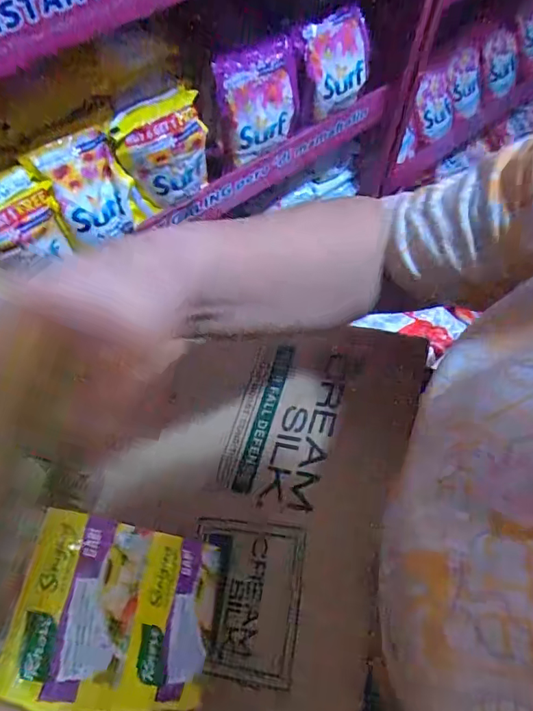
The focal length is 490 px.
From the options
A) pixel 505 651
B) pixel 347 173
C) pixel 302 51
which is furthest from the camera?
pixel 347 173

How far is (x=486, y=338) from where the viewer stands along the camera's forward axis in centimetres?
26.1

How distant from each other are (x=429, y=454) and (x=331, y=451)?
0.506ft

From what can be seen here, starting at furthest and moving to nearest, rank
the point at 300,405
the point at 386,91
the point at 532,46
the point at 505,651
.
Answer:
the point at 532,46 > the point at 386,91 > the point at 300,405 > the point at 505,651

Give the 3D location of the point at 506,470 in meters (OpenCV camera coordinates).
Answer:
(0.110, 0.053, 0.225)

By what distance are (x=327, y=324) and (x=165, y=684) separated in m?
0.232

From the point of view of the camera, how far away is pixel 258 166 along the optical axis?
0.550 meters

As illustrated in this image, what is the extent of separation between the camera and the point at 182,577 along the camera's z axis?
298mm

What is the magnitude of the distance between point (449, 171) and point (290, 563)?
2.727ft

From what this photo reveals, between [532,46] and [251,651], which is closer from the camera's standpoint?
[251,651]

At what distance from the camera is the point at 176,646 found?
0.282 meters

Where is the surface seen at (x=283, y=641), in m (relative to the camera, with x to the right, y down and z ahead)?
(0.013, 0.207, 0.354)

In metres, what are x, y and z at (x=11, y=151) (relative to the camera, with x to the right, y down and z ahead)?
(-0.213, -0.171, 0.409)

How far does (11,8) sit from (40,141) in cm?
12.9

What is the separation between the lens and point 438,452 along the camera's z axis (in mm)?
251

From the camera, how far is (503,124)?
0.948 meters

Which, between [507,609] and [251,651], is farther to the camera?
[251,651]

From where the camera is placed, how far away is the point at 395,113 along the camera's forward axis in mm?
685

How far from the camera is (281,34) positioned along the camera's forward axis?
475mm

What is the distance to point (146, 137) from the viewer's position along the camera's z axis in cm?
43.7

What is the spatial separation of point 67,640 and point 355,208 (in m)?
0.302

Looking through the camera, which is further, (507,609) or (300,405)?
(300,405)

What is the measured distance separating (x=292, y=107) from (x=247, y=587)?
0.466 meters
